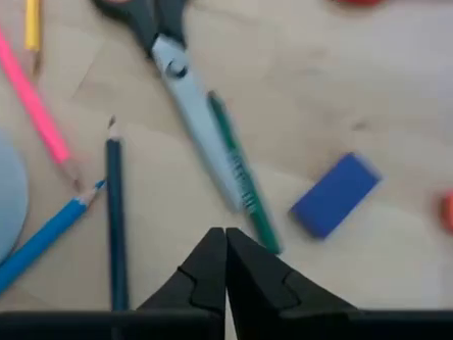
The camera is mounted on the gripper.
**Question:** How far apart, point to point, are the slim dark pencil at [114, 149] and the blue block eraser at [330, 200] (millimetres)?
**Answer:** Around 104 millimetres.

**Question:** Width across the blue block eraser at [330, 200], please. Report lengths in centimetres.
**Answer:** Close to 1.9 centimetres.

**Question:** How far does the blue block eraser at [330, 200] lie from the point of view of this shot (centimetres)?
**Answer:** 15.4 centimetres or so.

